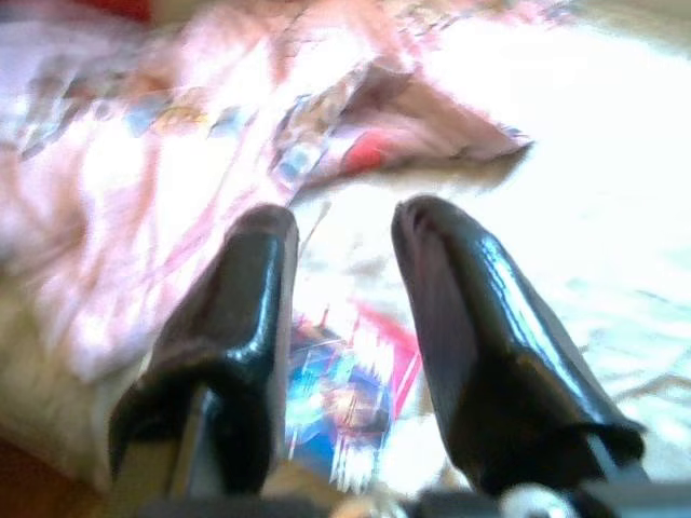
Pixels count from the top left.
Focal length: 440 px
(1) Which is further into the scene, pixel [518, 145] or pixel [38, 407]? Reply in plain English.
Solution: Pixel [518, 145] is further.
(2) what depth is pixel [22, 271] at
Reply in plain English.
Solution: The depth is 41.9 cm.
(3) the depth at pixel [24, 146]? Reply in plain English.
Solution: Estimated at 43.1 cm.
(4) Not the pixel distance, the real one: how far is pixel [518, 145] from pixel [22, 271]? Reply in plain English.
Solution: My estimate is 63.1 cm.
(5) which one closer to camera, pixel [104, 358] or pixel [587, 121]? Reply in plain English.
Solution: I'd say pixel [104, 358].
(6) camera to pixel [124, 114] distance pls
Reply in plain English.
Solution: I'd say 49.7 cm.
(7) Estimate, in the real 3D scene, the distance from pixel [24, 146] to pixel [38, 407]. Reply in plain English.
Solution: Just about 25.8 cm.
